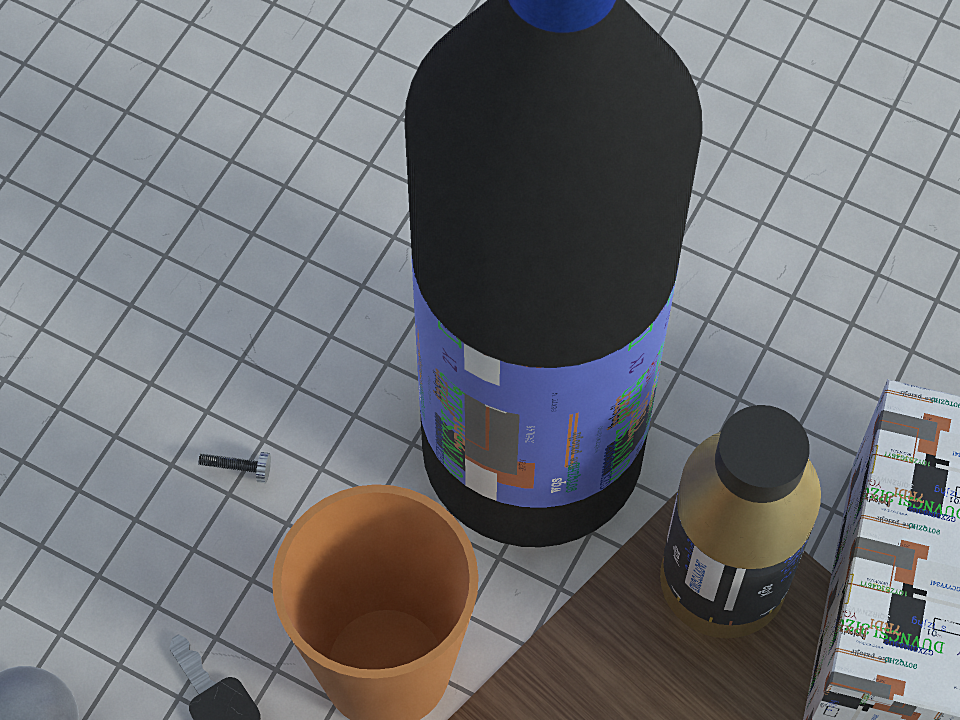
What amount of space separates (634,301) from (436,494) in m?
0.195

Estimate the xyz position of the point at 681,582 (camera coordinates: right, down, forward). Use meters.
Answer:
(0.074, 0.082, 0.747)

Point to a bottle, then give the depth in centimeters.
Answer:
(740,523), 68.8 centimeters

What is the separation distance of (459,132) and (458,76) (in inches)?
0.62

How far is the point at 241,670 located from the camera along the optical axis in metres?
0.767

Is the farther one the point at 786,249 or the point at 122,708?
the point at 786,249

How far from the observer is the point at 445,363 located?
2.233 ft

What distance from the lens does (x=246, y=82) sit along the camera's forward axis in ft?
2.909

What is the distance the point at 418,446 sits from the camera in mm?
808

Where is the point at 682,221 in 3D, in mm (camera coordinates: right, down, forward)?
(62, -42, 620)

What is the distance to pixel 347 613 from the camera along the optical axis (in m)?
0.764

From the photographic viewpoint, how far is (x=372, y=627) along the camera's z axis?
77.0 cm

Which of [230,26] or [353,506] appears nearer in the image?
[353,506]

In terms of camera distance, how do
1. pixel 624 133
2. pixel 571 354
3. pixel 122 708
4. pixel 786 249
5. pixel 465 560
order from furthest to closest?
pixel 786 249 → pixel 122 708 → pixel 465 560 → pixel 571 354 → pixel 624 133

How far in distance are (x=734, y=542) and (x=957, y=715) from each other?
9.3 centimetres

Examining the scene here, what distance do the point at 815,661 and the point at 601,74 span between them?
0.976 ft

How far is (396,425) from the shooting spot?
813mm

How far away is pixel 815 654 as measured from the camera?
0.769 m
